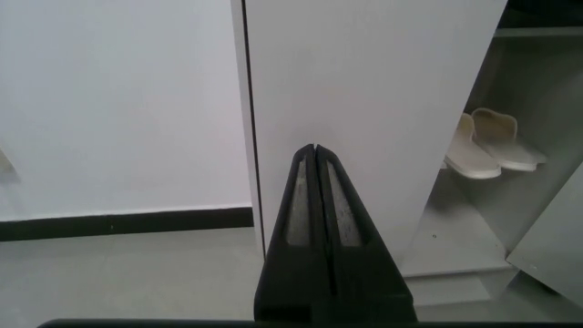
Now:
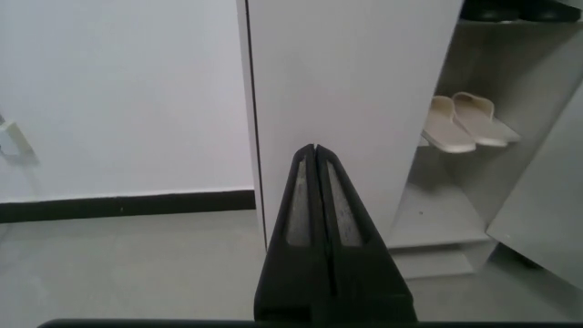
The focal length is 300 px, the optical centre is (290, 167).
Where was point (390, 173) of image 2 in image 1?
[405, 203]
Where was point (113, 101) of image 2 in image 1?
[99, 115]
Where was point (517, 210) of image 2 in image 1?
[545, 239]
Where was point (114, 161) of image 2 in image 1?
[102, 178]
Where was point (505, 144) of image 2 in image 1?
[533, 168]
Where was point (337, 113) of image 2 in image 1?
[347, 139]
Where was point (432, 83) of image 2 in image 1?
[458, 105]
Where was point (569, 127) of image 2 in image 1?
out of view
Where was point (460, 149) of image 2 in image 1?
[484, 175]
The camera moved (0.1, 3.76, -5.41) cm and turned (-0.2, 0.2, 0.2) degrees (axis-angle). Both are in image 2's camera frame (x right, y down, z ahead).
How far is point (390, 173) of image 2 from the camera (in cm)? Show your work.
Same point in image 1: (405, 203)
Lens distortion: small
Without the rotation = (405, 203) rotated by (0.2, -0.2, -0.2) degrees = (404, 201)
Shift in y = 201 − 173 = 28 px
Pixels from centre = 201 − 167 = 34 px
Depth = (focal length × move down − pixels from centre × move ahead) / shift = (300 × 3.76 − 34 × (-5.41)) / 28 = (1128 − (-183.94)) / 28 = 1311.94 / 28 = 46.9 cm
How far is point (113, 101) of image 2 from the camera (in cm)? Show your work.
Same point in image 1: (99, 115)
Lens distortion: small
Without the rotation = (99, 115) rotated by (0.2, -0.2, -0.2) degrees = (97, 114)
Shift in x = 97 − 113 = -16 px
Pixels from centre = 97 − 290 = -193 px
Depth = (focal length × move right − pixels from centre × move ahead) / shift = (300 × 0.1 − (-193) × (-5.41)) / (-16) = (30 − 1044.13) / (-16) = -1014.13 / (-16) = 63.4 cm
